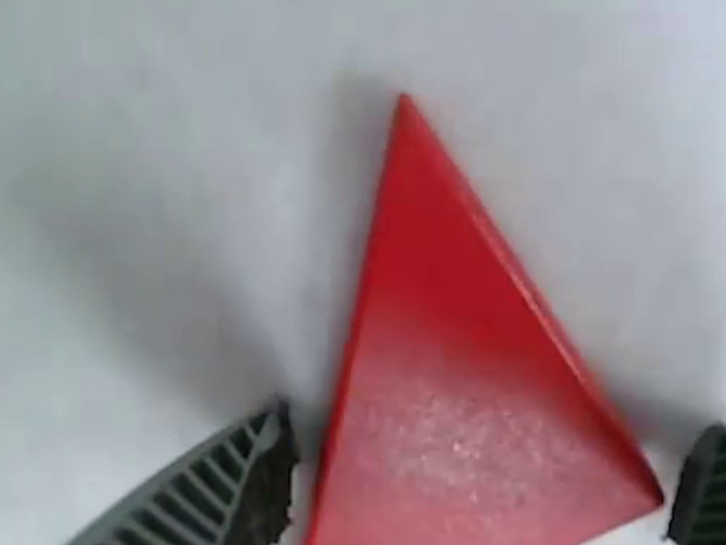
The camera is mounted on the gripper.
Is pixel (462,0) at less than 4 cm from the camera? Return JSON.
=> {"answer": false}
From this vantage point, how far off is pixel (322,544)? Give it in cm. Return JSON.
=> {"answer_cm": 12.5}
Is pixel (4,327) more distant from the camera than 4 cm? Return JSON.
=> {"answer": true}
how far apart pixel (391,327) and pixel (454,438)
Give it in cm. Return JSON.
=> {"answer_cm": 2.0}
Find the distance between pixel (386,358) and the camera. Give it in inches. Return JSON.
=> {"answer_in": 4.3}
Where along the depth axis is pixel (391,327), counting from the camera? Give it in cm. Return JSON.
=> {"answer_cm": 10.8}
